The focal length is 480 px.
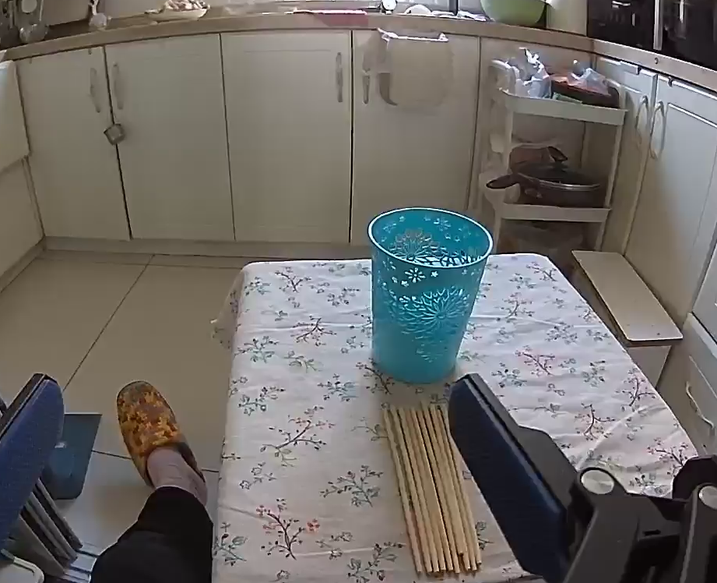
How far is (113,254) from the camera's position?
5.016 feet

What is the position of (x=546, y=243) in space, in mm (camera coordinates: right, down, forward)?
(555, -125, 1319)

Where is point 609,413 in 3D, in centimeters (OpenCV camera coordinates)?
(29.2, 14.1, 48.2)

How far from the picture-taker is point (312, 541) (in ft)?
1.151

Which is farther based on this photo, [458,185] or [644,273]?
[458,185]

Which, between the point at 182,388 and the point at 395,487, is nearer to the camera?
the point at 395,487

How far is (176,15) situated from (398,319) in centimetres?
129.6

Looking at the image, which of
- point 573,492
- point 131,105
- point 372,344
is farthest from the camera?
point 131,105

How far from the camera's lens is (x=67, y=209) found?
1.416m

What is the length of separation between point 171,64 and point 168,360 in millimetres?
836

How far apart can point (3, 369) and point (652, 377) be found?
1602mm

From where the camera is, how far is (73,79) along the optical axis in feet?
3.839

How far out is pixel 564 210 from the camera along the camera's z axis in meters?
1.192

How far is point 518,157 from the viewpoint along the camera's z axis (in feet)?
4.165

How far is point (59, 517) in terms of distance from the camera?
0.610 meters

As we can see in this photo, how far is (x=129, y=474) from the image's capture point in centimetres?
83.0

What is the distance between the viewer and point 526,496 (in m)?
0.083

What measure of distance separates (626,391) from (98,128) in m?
1.498

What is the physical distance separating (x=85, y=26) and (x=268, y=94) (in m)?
0.869

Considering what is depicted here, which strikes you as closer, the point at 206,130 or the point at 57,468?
the point at 57,468

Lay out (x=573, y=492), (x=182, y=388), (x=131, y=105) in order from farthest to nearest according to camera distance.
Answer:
(x=131, y=105)
(x=182, y=388)
(x=573, y=492)

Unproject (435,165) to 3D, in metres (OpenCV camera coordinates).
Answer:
(0.238, -0.365, 1.383)

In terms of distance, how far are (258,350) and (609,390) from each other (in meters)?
0.428
